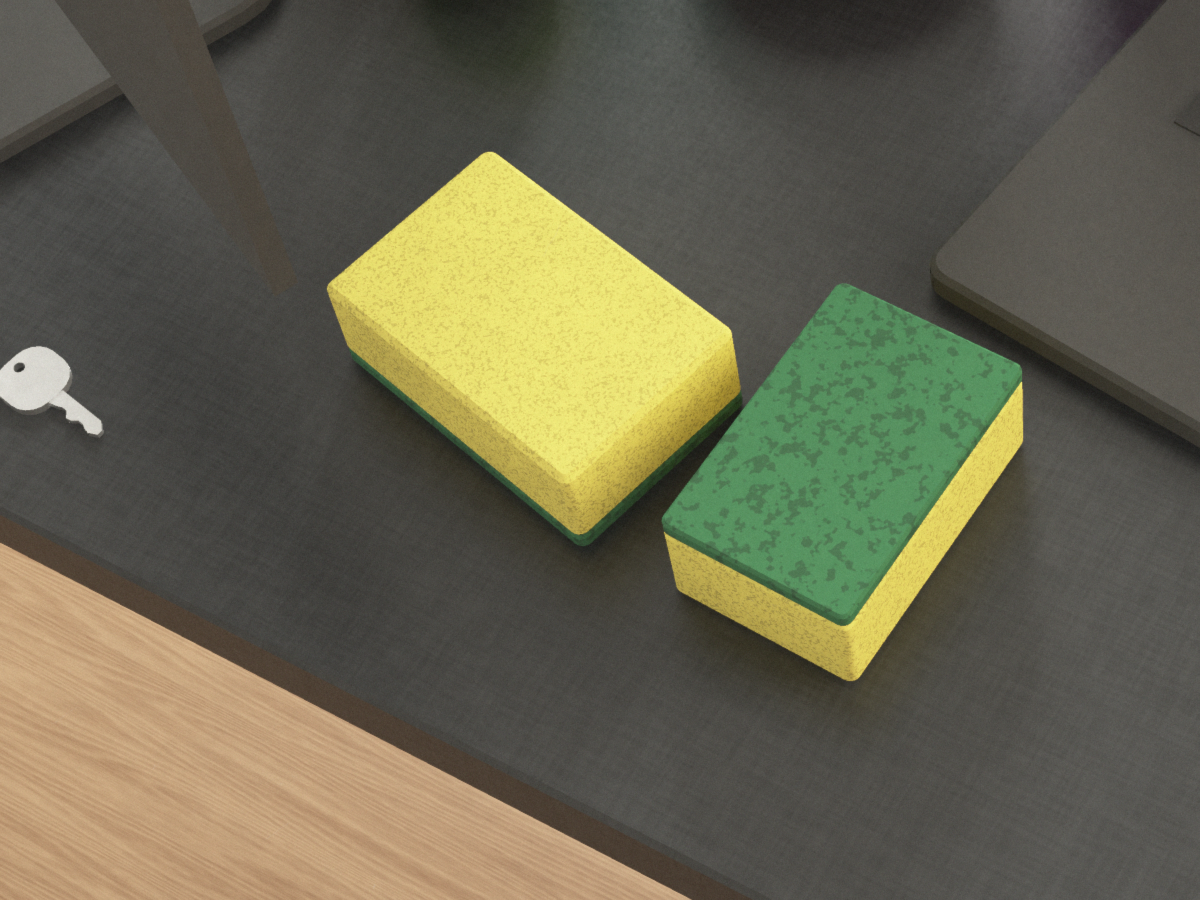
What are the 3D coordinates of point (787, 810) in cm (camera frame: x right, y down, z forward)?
(5.3, 10.3, 79.6)

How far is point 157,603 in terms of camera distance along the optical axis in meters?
0.87

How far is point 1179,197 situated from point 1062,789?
20.3 cm

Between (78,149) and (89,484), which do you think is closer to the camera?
(89,484)

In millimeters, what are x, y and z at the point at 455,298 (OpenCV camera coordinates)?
(-44, -47, 860)

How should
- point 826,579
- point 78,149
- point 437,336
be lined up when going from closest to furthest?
1. point 826,579
2. point 437,336
3. point 78,149

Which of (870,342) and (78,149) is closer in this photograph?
(870,342)

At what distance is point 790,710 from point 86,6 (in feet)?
0.96

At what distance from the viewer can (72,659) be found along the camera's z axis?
1.72 meters

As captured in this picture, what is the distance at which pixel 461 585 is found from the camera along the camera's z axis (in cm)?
85.1

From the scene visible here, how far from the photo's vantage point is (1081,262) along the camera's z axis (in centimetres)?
86.9

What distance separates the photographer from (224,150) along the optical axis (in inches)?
29.75

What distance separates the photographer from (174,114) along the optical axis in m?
0.79

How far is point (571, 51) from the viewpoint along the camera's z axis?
959 mm

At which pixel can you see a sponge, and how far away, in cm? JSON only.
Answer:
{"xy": [845, 479], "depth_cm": 80.5}

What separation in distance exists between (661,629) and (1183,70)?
0.837ft

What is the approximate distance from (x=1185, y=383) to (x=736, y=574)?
0.15 meters

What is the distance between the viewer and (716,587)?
81.7 centimetres
